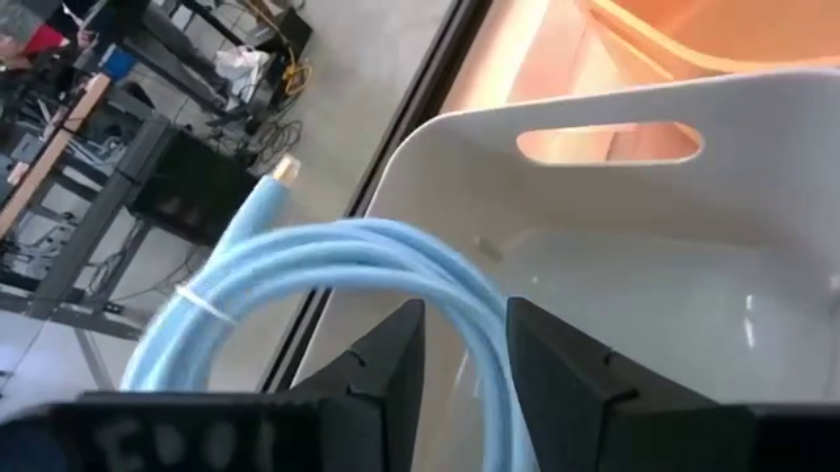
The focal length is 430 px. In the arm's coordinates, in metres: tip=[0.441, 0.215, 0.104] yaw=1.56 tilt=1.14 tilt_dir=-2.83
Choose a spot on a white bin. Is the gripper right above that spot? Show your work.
White bin: pixel (675, 253)
Going straight down, the gripper lands at: (577, 405)
Gap right in the picture ≈ 0.052 m
Gap up in the picture ≈ 0.049 m
Picture right, in the arm's axes = (cos(yaw), sin(yaw)) = (cos(1.56), sin(1.56)) = (0.011, 1.000)
Picture up, in the arm's axes = (-sin(yaw), cos(yaw)) = (-1.000, 0.011)
Move = gap right × picture right + gap up × picture up = 0.052 × (0.011, 1.000) + 0.049 × (-1.000, 0.011) = (-0.048, 0.053) m
Goal = tip + move = (0.441, 0.215) + (-0.048, 0.053) = (0.393, 0.268) m
Length of the move = √((-0.048)² + 0.053²) = 0.072 m
Lined up (within 0.02 m)? 0.072 ≥ 0.02, so no
